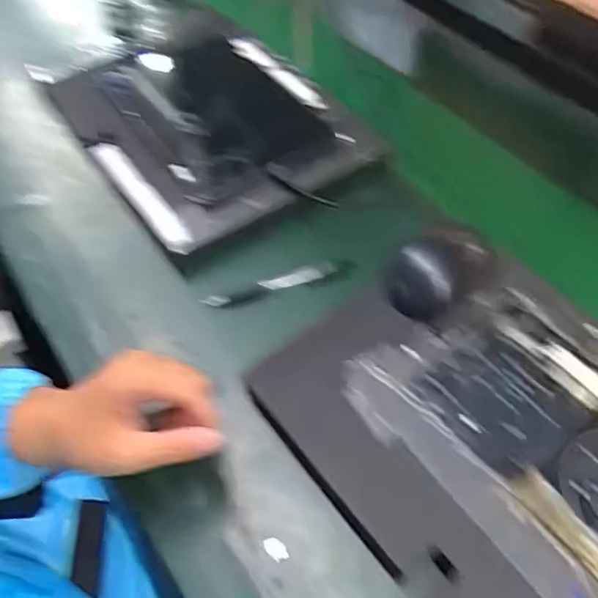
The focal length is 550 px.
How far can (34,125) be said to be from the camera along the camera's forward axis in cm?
64.3

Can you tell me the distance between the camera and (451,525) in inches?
14.41

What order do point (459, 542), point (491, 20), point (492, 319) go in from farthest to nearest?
point (491, 20)
point (492, 319)
point (459, 542)

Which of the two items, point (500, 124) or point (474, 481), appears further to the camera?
point (500, 124)

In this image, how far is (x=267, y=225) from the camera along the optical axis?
20.70 inches

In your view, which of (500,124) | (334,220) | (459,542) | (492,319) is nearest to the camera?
(459,542)

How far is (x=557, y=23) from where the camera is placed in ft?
2.400

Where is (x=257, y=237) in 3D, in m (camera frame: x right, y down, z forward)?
(-0.039, -0.058, 0.522)

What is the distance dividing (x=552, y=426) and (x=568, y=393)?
1.41 inches

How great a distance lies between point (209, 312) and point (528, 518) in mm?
293

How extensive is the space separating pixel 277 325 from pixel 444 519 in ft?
0.665

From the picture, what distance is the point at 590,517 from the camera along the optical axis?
36.7cm

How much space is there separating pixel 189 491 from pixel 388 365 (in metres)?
0.175

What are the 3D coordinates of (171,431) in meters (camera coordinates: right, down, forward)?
(-0.080, 0.083, 0.347)

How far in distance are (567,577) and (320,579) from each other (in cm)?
15.7

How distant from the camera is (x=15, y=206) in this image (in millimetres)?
572

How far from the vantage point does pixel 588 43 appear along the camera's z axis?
2.449 ft

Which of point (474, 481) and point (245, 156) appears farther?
point (245, 156)

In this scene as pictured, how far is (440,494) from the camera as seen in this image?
0.376 meters

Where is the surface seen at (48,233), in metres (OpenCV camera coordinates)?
(-0.249, -0.065, 0.549)

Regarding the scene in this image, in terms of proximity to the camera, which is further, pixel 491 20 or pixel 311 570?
pixel 491 20

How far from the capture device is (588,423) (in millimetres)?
405

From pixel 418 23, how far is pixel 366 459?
0.680 metres
